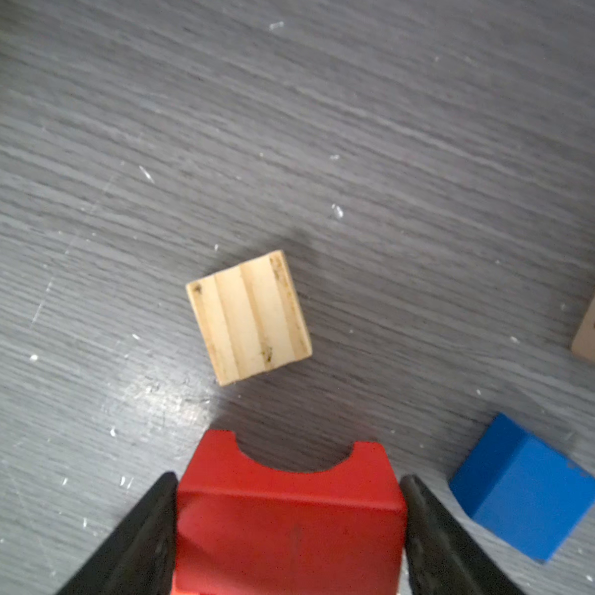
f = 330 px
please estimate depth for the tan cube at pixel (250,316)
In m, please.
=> roughly 0.093 m
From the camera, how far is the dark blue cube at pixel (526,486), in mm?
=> roughly 95 mm
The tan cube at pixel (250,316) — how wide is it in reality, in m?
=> roughly 0.029 m
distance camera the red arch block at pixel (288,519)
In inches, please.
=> roughly 3.2 in
